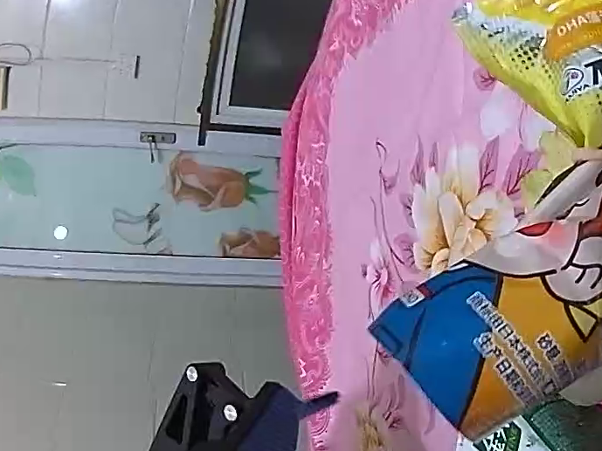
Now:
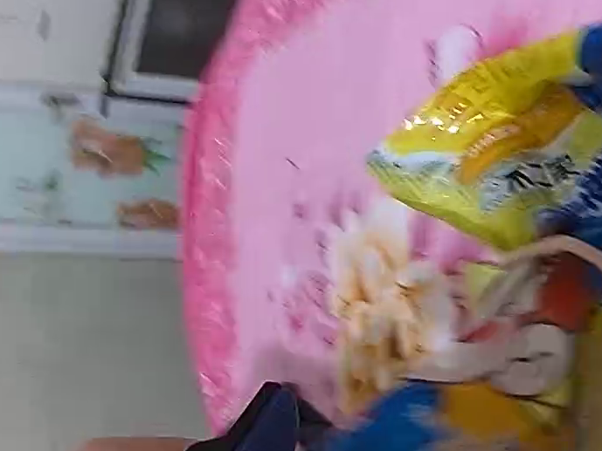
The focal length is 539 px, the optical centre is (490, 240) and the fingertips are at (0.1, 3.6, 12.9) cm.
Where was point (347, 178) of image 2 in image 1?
[426, 142]
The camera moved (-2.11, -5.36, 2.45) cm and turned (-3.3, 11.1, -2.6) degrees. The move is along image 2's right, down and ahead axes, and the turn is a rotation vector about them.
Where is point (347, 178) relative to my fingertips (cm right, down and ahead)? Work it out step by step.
Match in image 1: (426, 142)
Lens distortion: small
With the camera's turn undone = (426, 142) rotated by (3.3, -11.1, 2.6) degrees = (320, 99)
Parallax in y = 99 − 178 = -79 px
Pixels from centre = 99 − 240 = -141 px
Depth = (focal length × move down − pixels from centre × move ahead) / parallax = (539 × (-5.36) − (-141) × 2.45) / (-79) = (-2889.04 − (-345.45)) / (-79) = -2543.59 / (-79) = 32.2 cm
Right of the camera ≈ -8.8 cm
Down from the camera ≈ -3.8 cm
Offset = (right, down, depth) − fingertips = (-8.8, -3.8, 32.2) − (0.1, 3.6, 12.9) = (-8.9, -7.4, 19.3) cm
Would the fingertips close on that exact spot? no
